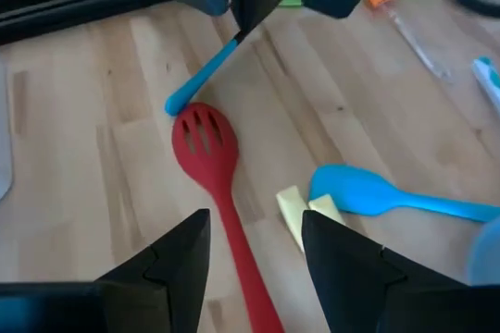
Counting items across the picture from one side, which side, left or right, should you count from for the blue spatula at (363,193) to be counted after the slim blue utensil handle at (178,100)?
left

In the camera image, is it false that the blue spatula at (363,193) isn't on the red spoon at (203,135)'s left?
no

Cutting away the image from the top down, is the red spoon at (203,135) gone before the blue spatula at (363,193)?
yes

